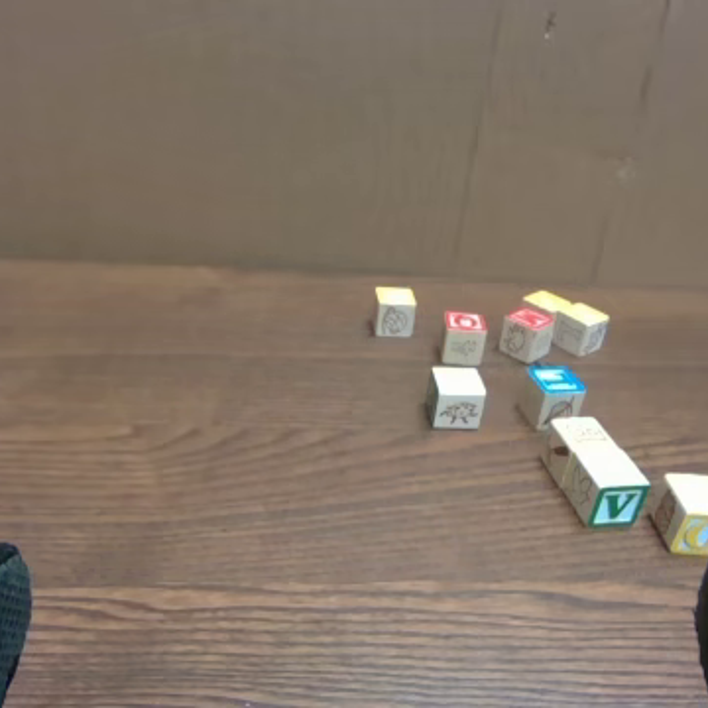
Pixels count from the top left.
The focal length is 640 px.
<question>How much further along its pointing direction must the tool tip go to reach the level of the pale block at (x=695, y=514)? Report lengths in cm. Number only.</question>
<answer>18.2</answer>
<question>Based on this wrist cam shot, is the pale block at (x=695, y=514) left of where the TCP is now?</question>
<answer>no</answer>
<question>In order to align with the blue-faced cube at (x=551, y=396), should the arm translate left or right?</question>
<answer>right</answer>
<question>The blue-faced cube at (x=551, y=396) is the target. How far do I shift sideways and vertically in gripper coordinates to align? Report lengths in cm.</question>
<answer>right: 12.5 / down: 13.0</answer>
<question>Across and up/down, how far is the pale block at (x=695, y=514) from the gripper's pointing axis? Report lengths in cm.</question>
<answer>right: 17.2 / down: 14.0</answer>
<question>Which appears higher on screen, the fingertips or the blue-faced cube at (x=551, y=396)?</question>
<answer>the blue-faced cube at (x=551, y=396)</answer>
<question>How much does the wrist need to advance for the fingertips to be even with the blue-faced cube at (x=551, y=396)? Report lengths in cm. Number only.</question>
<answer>28.4</answer>
